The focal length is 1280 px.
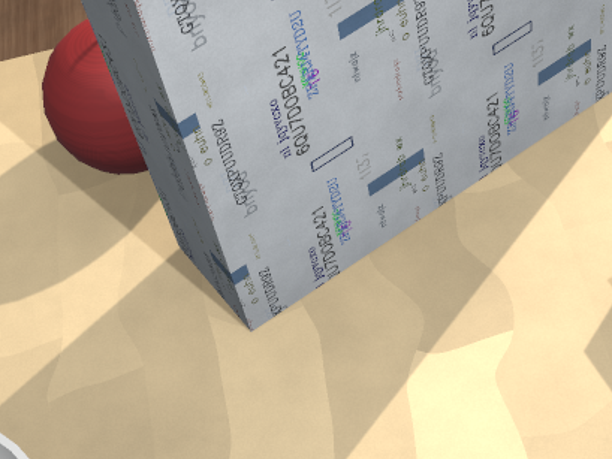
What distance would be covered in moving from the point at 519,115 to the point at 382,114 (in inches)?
3.01

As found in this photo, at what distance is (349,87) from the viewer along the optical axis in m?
0.44

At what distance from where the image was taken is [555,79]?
19.98 inches

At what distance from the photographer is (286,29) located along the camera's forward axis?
402 mm

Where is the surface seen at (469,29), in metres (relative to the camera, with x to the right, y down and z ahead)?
(0.057, -0.070, 0.456)

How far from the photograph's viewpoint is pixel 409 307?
0.49 metres

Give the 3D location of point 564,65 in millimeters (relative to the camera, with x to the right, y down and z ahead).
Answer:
(99, -63, 505)

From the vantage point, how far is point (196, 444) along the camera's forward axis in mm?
466

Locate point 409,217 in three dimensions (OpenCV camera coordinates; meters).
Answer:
(0.040, -0.005, 0.507)

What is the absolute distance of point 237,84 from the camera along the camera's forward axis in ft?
1.33

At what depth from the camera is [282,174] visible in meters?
0.45

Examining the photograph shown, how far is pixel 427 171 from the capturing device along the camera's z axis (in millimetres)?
495

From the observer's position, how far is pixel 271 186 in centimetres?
44.5
